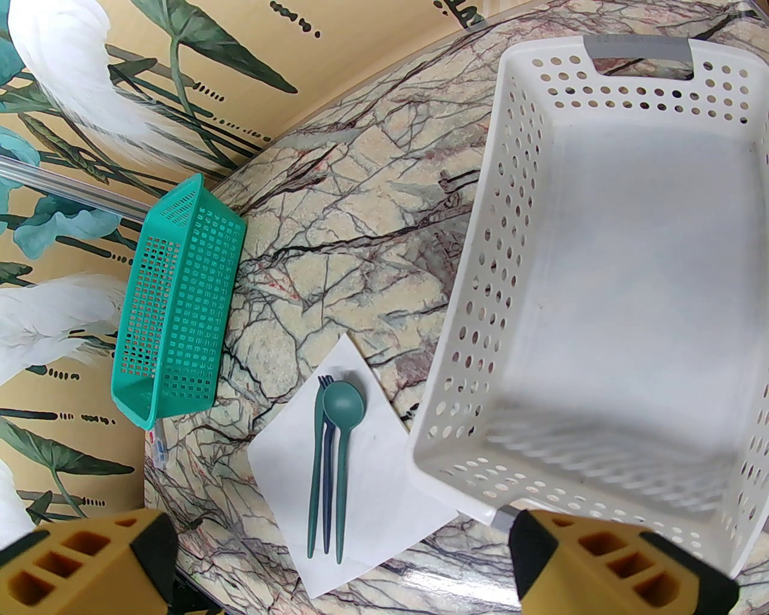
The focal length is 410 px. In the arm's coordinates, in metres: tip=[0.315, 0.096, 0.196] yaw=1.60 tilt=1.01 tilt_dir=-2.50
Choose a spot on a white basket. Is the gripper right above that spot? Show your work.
White basket: at (475, 301)
Where the gripper would land: (553, 447)
Error right in the picture: about -0.022 m
Error up in the picture: about 0.089 m
Picture right, in the arm's axes = (cos(yaw), sin(yaw)) = (cos(1.60), sin(1.60)) = (-0.029, 1.000)
Picture up, in the arm's axes = (-sin(yaw), cos(yaw)) = (-1.000, -0.029)
Move = error right * picture right + error up * picture up = -0.022 * (-0.029, 1.000) + 0.089 * (-1.000, -0.029) = (-0.088, -0.025) m
Target = tip + move = (0.315, 0.096) + (-0.088, -0.025) = (0.227, 0.071) m
Length of the move = sqrt((-0.088)^2 + (-0.025)^2) = 0.091 m
Lined up (within 0.02 m)? 0.091 >= 0.02, so no
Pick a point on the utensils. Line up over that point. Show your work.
Utensils: at (327, 480)
Where the gripper would land: (553, 447)
Error right in the picture: about -0.207 m
Error up in the picture: about -0.029 m
Picture right, in the arm's axes = (cos(yaw), sin(yaw)) = (cos(1.60), sin(1.60)) = (-0.029, 1.000)
Picture up, in the arm's axes = (-sin(yaw), cos(yaw)) = (-1.000, -0.029)
Move = error right * picture right + error up * picture up = -0.207 * (-0.029, 1.000) + (-0.029) * (-1.000, -0.029) = (0.035, -0.206) m
Target = tip + move = (0.315, 0.096) + (0.035, -0.206) = (0.350, -0.110) m
Length of the move = sqrt(0.035^2 + (-0.206)^2) = 0.209 m
Lined up already (within 0.02 m)? 0.209 >= 0.02, so no
